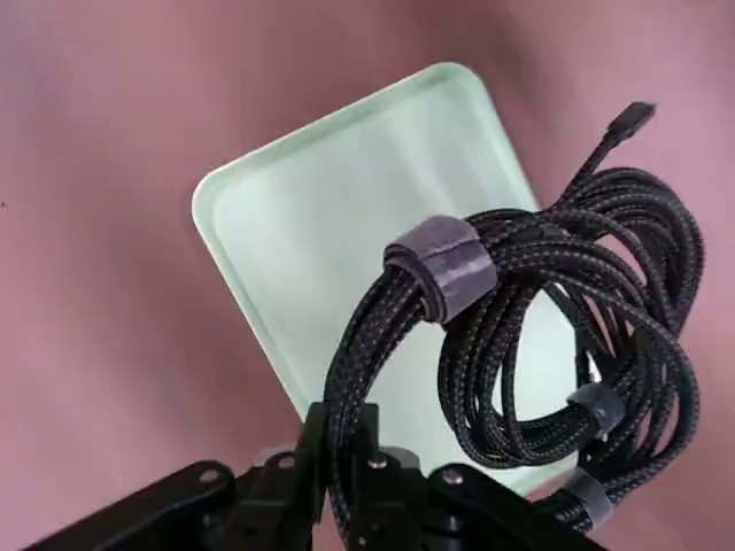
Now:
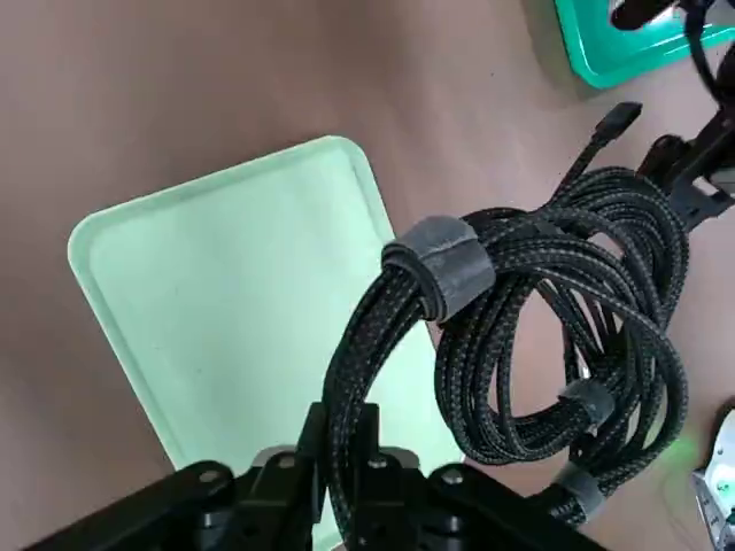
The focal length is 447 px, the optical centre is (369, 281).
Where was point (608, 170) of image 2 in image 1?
moved
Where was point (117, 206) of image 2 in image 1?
[237, 165]
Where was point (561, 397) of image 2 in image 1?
moved
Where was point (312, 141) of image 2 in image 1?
[427, 78]
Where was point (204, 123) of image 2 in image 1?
[315, 72]
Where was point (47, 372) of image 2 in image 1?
[184, 333]
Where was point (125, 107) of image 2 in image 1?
[239, 65]
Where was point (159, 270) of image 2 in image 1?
[279, 228]
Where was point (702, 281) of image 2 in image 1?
out of view
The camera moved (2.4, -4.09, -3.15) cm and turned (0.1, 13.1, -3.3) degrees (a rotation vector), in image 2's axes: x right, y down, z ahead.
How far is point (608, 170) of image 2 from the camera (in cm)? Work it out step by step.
In image 1: it moved, so can't triangulate
Estimated depth: about 17.9 cm
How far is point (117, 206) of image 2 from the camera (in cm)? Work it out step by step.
In image 1: (237, 165)
Lens distortion: small
Corrected for the turn = (237, 165) rotated by (-0.1, -13.1, 3.3) degrees = (124, 143)
Disparity in y = 143 - 206 = -63 px
Pixels from centre = 143 - 281 = -138 px
Depth = (focal length * move down - pixels from centre * move ahead) / disparity = (447 * (-4.09) - (-138) * (-3.15)) / (-63) = (-1828.23 - 434.7) / (-63) = -2262.93 / (-63) = 35.9 cm
